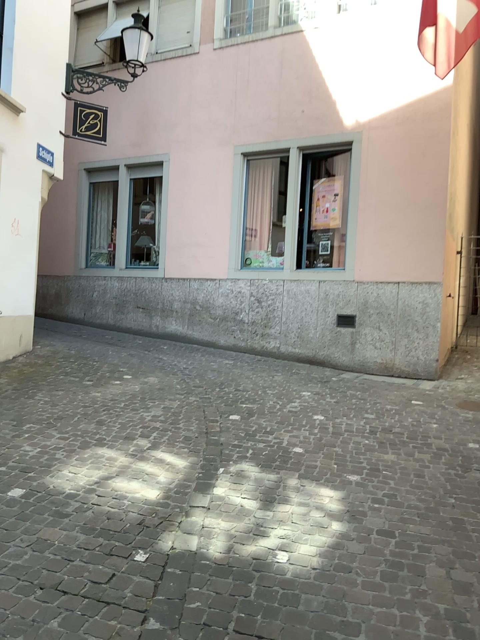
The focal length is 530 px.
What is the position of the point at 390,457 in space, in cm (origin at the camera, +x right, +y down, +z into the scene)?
(108, 101, 386)

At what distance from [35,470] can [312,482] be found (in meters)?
1.75

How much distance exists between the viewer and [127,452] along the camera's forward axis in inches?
146

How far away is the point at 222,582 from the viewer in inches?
89.4

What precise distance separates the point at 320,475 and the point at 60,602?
1.88 meters

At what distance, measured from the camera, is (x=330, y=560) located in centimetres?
247

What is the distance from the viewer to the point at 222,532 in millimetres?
2689

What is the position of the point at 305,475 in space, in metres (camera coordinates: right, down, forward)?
(0.42, 1.03, 3.49)

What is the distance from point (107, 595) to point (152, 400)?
9.43 feet

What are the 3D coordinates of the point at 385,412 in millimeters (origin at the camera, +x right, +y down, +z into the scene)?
(1351, 886, 4973)

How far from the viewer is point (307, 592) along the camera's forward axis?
7.27 ft

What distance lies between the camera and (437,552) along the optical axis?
2570 millimetres

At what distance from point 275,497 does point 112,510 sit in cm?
93

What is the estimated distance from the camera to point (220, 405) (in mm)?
4984

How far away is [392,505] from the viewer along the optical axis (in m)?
3.09

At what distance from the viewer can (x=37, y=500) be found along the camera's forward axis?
293 cm
